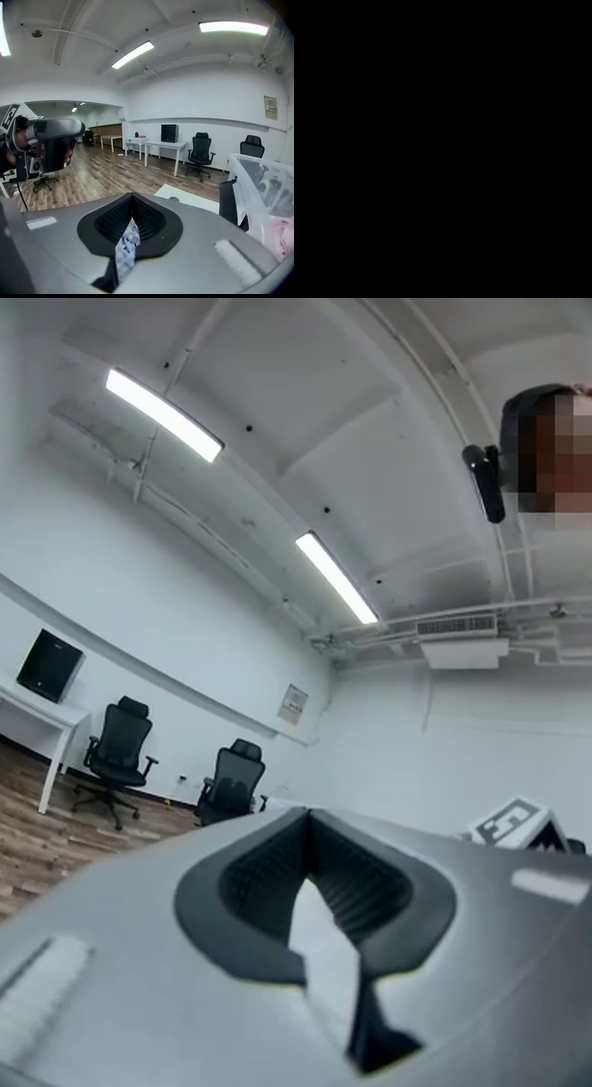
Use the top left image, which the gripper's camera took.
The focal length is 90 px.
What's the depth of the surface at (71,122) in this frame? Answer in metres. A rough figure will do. Approximately 0.10 m.
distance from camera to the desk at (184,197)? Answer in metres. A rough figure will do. Roughly 0.45 m.
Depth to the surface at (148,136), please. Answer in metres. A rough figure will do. Depth: 3.48 m.
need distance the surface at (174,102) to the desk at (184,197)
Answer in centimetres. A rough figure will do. Best guess: 277 cm.
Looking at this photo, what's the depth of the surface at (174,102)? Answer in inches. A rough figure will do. Somewhere near 101 in.
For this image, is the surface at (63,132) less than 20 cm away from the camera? yes
